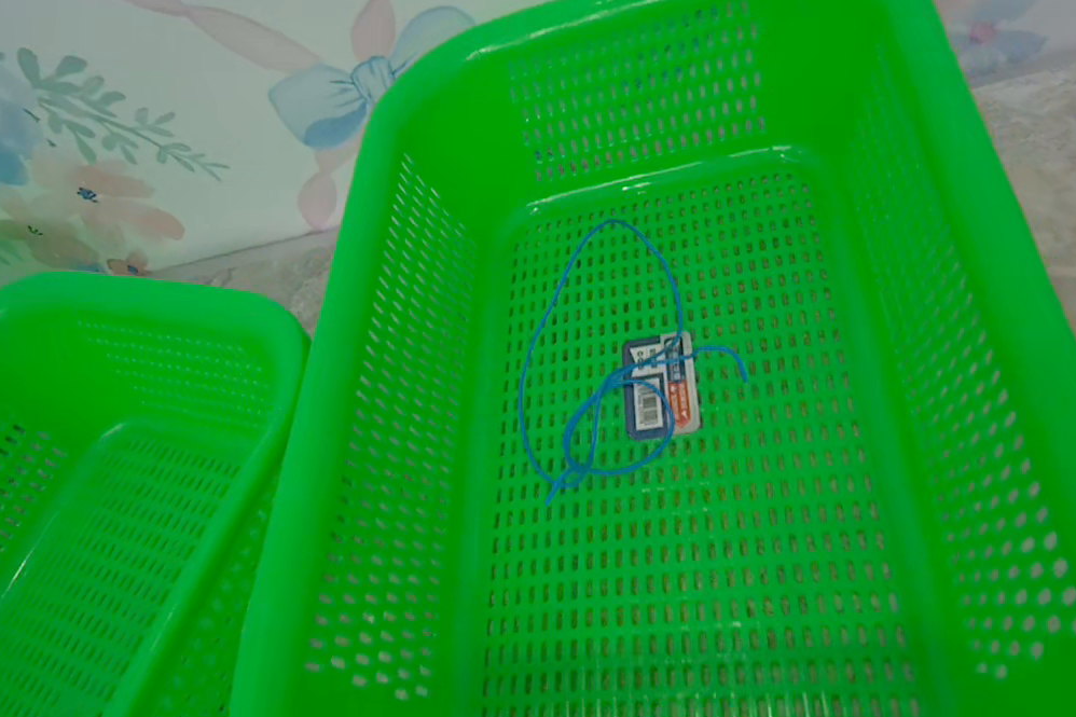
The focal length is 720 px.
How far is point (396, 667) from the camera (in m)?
0.285
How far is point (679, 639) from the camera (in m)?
0.295
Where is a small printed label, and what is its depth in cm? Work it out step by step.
Position in the image: (673, 372)
Edges: (655, 337), (665, 435)
Apparent size = sqrt((665 - 655)^2 + (435 - 337)^2) = 99 px
True size: about 5.0 cm
Distance = focal length * true size / apparent size = 720 * 5.0 / 99 = 36.4 cm
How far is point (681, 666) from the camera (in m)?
0.290
